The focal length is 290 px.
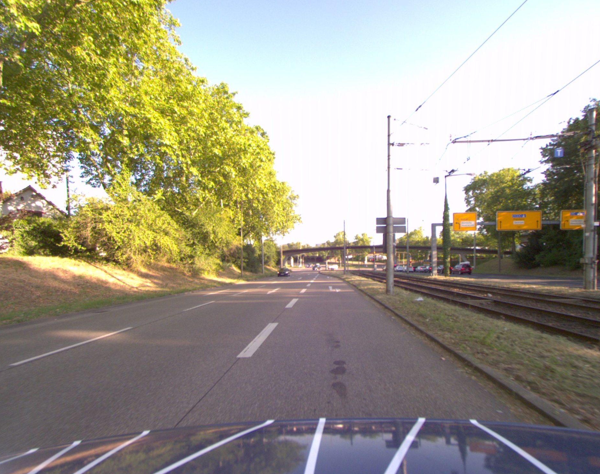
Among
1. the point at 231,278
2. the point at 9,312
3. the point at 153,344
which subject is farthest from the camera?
the point at 231,278

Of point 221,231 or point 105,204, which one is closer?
point 105,204

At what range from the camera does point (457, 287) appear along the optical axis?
57.7 ft

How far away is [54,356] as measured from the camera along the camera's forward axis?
6103 millimetres

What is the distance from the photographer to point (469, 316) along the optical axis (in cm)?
795

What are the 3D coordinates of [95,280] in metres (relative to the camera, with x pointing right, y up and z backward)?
(-11.89, -2.64, -18.05)

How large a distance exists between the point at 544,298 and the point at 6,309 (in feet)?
70.5

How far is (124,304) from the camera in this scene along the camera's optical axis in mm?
13732

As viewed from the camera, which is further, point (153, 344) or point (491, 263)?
point (491, 263)

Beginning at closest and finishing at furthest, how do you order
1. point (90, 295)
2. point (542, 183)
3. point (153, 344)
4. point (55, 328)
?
point (153, 344)
point (55, 328)
point (90, 295)
point (542, 183)

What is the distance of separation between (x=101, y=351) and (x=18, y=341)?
3.10 metres

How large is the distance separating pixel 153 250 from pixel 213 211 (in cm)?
950

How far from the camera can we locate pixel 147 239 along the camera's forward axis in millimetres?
22415

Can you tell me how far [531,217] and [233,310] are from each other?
3258cm

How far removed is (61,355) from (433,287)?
61.3 feet

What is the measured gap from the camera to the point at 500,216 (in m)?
29.7

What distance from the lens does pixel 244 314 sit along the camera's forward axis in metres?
10.5

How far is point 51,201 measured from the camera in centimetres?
3065

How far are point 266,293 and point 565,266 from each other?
40.5 metres

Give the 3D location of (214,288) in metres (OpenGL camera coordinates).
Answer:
(-6.82, -4.30, -24.13)

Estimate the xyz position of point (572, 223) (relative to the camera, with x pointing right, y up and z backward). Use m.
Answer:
(28.38, 1.42, -28.63)

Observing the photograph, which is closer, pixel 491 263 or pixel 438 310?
pixel 438 310

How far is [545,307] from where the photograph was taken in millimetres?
9681
